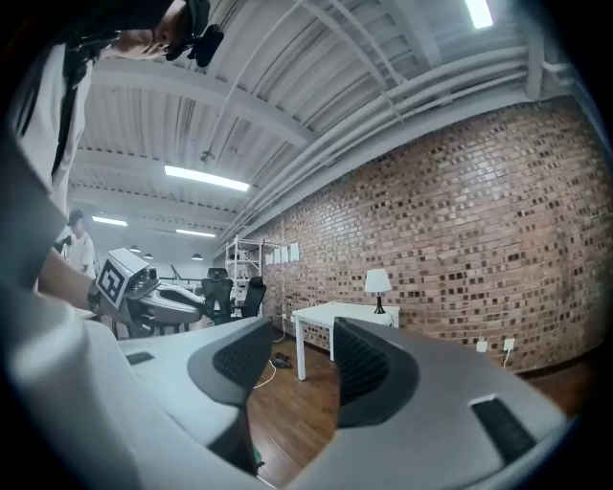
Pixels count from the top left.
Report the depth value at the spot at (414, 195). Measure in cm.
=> 109.0 centimeters
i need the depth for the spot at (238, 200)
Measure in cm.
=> 319.1 centimeters
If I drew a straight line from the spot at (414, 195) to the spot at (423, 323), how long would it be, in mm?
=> 1112 millimeters
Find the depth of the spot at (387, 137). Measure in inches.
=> 50.0 inches
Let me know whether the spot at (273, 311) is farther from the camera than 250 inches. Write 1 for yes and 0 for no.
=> 0
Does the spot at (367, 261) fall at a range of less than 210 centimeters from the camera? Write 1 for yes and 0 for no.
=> 1
